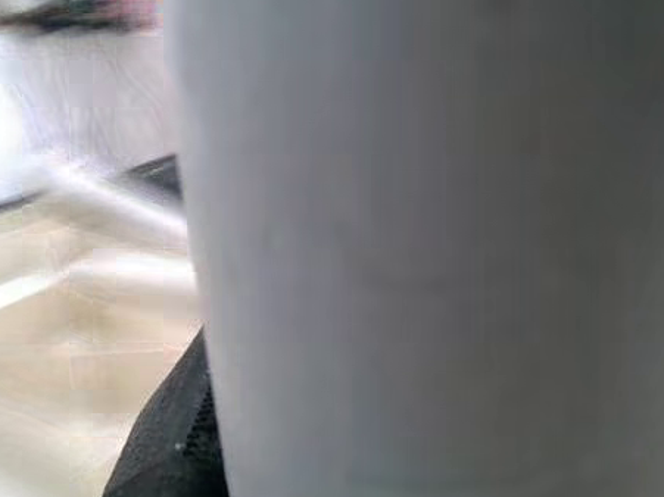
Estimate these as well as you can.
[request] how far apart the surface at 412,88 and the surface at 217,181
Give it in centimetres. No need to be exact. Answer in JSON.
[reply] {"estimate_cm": 2}
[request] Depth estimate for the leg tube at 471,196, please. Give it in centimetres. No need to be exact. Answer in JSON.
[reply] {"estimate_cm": 5}
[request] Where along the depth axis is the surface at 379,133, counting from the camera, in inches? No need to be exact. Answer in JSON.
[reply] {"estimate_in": 2}
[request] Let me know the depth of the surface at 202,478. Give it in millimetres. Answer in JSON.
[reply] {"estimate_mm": 62}
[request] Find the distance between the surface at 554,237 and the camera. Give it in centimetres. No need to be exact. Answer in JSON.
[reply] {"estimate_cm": 5}
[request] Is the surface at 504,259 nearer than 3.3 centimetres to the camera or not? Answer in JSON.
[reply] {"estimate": false}
